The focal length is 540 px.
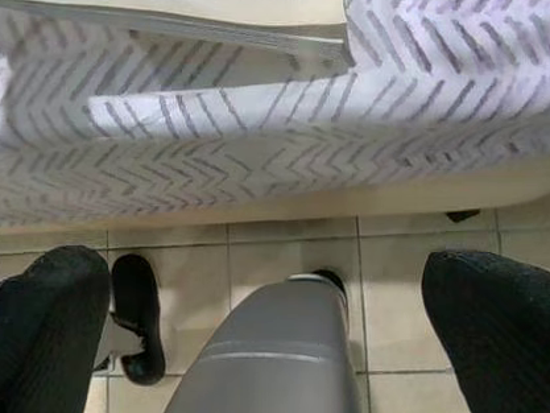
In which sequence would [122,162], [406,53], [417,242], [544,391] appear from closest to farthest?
[544,391] < [406,53] < [122,162] < [417,242]

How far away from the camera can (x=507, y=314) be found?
80 millimetres

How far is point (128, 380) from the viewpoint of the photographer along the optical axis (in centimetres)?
73.4

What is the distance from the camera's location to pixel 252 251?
75.0 cm

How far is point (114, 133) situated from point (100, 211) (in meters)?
0.164

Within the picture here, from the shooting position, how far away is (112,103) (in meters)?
0.341

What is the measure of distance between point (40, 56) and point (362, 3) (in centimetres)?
20.7

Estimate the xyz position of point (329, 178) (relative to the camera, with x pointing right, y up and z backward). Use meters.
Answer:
(0.045, 0.023, -0.455)

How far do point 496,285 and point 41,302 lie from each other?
0.224ft

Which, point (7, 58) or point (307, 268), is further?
point (307, 268)

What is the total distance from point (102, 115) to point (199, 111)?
65 millimetres

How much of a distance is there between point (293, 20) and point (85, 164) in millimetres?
182

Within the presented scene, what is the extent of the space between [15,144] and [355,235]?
49.0 cm

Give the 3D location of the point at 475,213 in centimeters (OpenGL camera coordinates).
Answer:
(26.4, -1.0, -72.7)

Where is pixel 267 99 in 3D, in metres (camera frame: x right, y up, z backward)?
(-0.005, 0.066, -0.335)

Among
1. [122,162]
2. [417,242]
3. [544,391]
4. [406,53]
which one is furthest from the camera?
[417,242]

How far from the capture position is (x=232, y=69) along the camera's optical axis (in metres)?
0.334

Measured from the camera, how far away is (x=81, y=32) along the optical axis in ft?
1.118

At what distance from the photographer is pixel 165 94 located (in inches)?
13.30

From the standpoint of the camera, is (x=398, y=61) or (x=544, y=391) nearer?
(x=544, y=391)

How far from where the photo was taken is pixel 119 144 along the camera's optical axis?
1.174 ft

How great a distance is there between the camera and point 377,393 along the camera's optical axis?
2.327ft

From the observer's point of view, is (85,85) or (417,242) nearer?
(85,85)
